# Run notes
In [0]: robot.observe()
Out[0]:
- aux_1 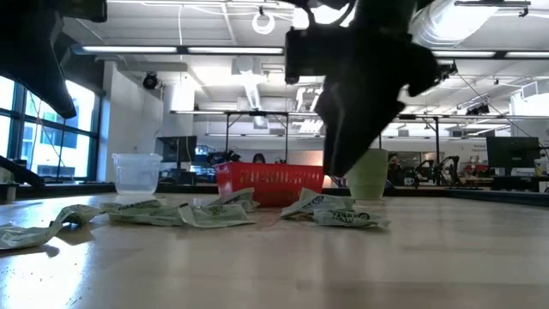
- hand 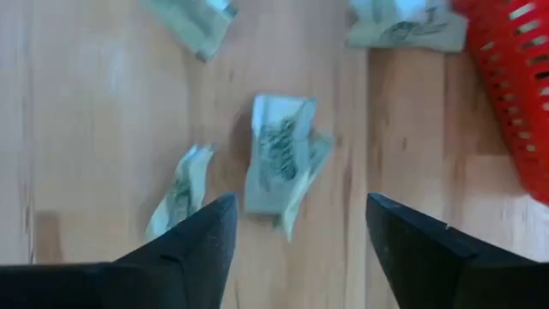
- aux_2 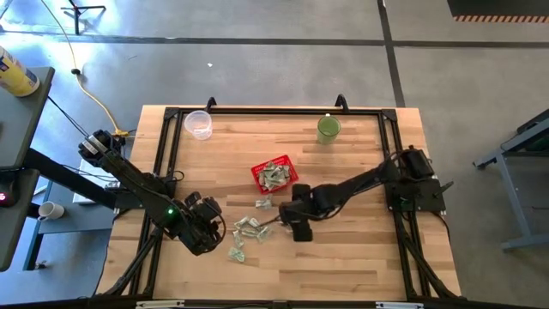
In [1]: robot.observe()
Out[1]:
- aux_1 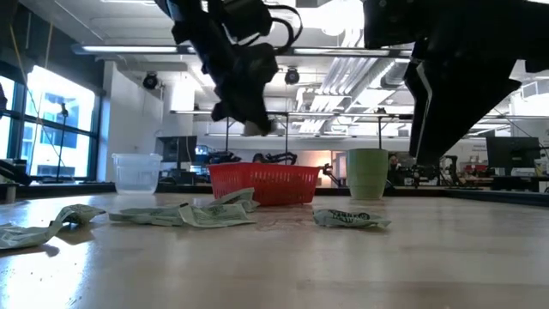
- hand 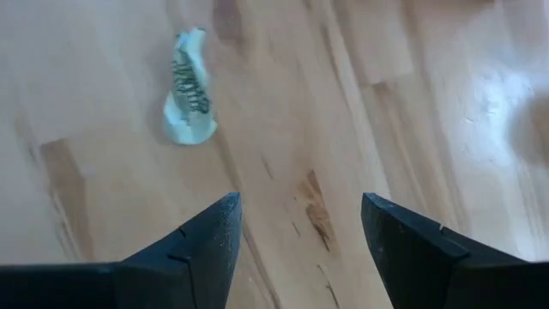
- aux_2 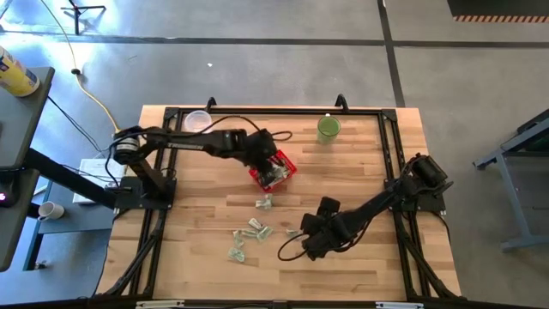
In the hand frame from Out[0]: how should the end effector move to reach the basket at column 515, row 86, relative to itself right: 10.3 centimetres, then up: 4.0 centimetres, then forward: 4.0 centimetres
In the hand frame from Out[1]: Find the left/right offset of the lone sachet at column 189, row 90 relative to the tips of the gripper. left: 5.7 centimetres
